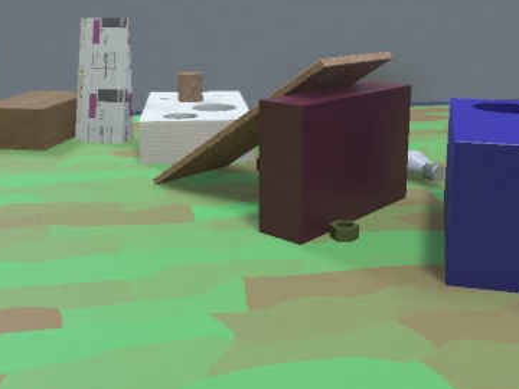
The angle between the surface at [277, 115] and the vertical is 0°.
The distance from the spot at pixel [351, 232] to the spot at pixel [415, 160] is 15 centimeters.
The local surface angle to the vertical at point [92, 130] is 12°.
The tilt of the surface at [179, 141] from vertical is 0°.
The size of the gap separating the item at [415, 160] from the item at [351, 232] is 12 centimeters.
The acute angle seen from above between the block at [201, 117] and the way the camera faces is 6°.
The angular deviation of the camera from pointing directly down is 73°.
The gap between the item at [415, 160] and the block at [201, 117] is 13 centimeters.
